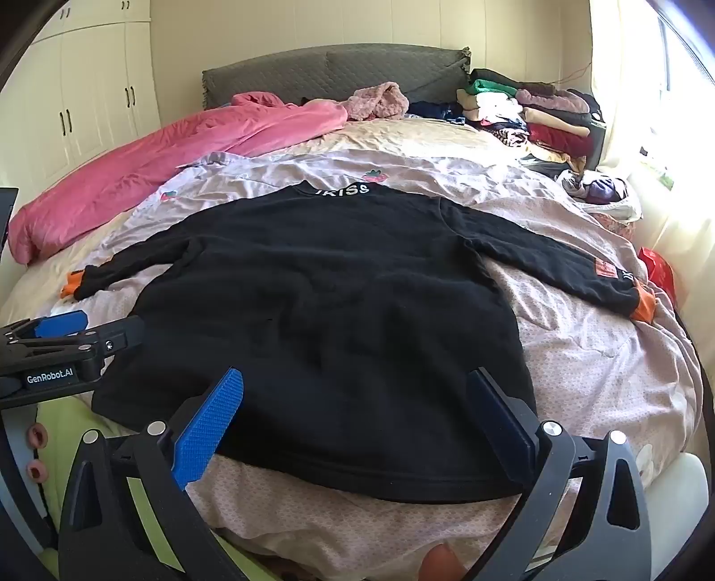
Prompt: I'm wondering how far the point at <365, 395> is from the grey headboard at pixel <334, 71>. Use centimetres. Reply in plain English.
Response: Straight-line distance, the grey headboard at pixel <334, 71> to the point at <365, 395>: 220.6 cm.

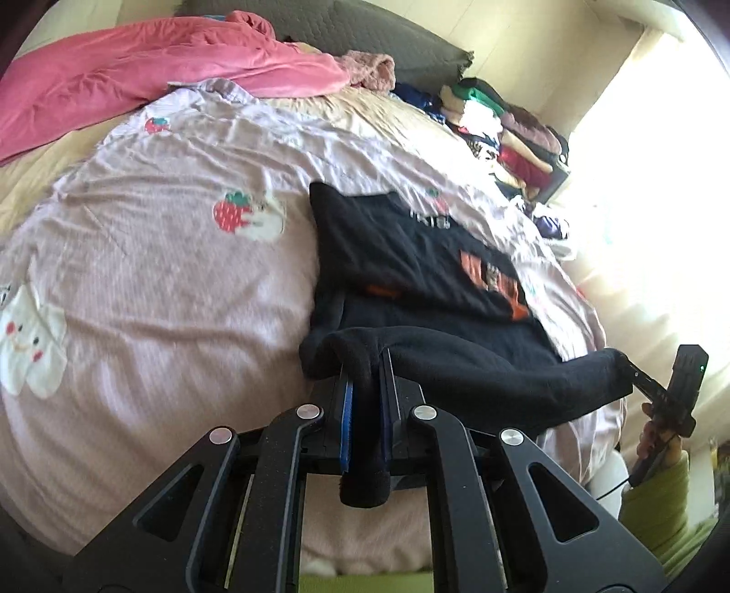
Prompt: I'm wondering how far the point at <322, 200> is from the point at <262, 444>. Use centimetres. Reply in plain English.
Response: Straight-line distance, the point at <262, 444> to the point at <322, 200>: 30.4 cm.

